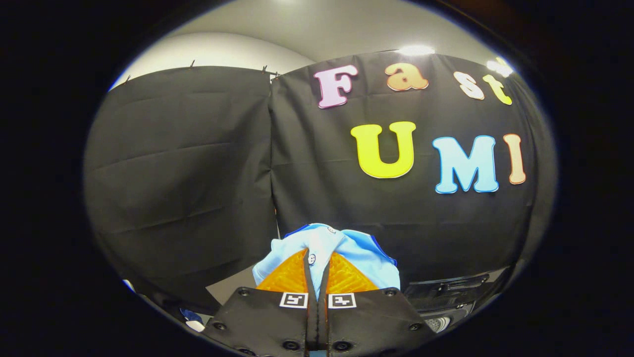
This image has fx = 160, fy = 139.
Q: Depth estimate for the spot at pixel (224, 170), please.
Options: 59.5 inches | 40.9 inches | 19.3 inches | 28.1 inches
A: 28.1 inches
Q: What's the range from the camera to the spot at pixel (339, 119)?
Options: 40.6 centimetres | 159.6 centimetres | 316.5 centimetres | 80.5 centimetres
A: 80.5 centimetres
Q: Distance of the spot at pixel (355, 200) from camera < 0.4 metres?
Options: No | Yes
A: No
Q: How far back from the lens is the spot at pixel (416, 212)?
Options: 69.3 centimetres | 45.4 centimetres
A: 69.3 centimetres
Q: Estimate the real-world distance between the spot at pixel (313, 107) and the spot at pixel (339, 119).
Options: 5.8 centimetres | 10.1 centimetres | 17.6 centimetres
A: 17.6 centimetres
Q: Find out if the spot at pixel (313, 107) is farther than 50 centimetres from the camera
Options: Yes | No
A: Yes
